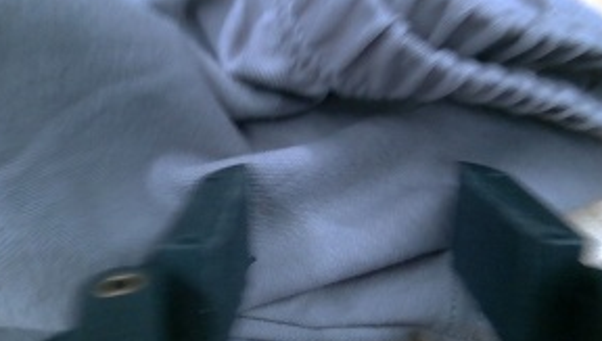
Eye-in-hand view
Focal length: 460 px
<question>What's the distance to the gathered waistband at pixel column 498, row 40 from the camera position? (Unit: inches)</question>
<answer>About 3.5 inches.</answer>
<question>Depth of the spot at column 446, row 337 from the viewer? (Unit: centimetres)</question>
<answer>9.7 centimetres or so.</answer>
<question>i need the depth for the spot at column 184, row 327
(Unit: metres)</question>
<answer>That's 0.068 metres.</answer>
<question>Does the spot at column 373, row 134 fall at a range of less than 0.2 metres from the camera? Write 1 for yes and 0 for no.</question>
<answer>1</answer>
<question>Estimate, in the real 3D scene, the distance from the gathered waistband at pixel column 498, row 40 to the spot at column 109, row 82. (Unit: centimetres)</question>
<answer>Straight line: 8.1 centimetres.</answer>
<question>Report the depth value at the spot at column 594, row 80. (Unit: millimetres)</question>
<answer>It's about 98 millimetres away.</answer>
